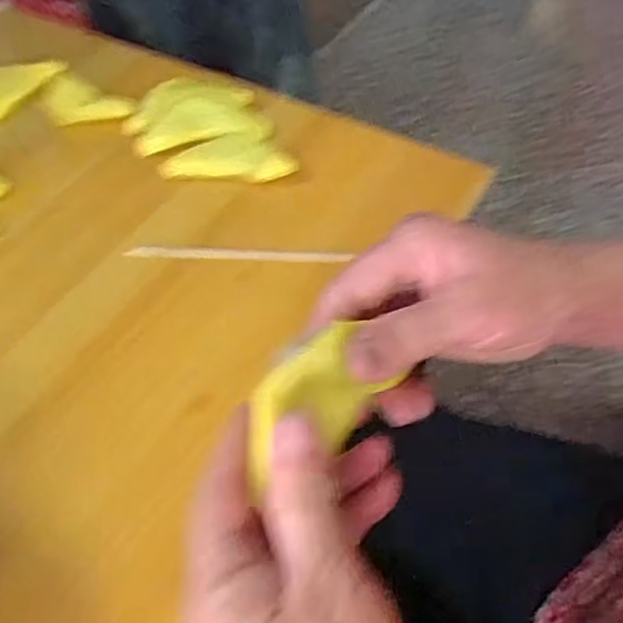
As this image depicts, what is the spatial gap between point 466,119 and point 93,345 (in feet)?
3.618

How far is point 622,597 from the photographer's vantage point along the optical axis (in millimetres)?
328

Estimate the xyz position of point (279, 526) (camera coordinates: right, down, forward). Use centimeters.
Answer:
(-1.0, 6.9, 19.9)

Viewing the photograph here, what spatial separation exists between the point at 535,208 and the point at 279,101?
762 millimetres

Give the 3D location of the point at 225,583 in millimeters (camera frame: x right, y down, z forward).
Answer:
(-26, 82, 188)

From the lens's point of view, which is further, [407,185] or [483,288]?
[407,185]

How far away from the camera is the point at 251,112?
556 millimetres

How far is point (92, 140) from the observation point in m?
0.551

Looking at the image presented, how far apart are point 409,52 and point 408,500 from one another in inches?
54.26

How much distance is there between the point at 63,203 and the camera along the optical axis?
0.516 metres

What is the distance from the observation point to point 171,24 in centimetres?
83.5

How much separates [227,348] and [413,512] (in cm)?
17.0

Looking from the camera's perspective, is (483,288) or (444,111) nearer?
(483,288)

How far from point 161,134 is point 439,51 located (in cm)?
122.9

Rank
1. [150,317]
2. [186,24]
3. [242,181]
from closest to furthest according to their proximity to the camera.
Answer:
[150,317] → [242,181] → [186,24]

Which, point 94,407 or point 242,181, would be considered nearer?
point 94,407

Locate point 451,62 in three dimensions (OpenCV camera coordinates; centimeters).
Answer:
(36.4, -64.7, 161.5)

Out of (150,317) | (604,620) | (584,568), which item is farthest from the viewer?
(150,317)

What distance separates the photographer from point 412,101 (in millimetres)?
1373

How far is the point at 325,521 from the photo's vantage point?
0.196 m

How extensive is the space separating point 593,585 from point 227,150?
0.409 metres

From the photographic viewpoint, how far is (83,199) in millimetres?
519

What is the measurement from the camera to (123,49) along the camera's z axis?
25.41 inches
